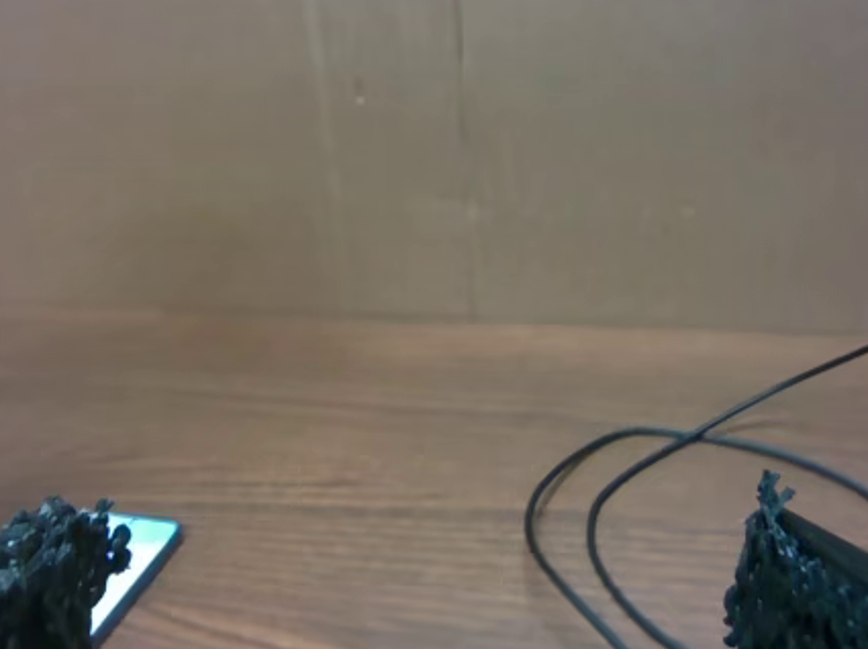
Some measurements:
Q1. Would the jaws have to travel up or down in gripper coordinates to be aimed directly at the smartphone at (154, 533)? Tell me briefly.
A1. The gripper should go down.

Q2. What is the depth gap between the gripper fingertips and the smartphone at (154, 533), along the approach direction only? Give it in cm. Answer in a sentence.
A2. The approach depth from the fingertips to the smartphone at (154, 533) is about 24.7 cm.

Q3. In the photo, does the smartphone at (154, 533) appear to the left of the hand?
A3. yes

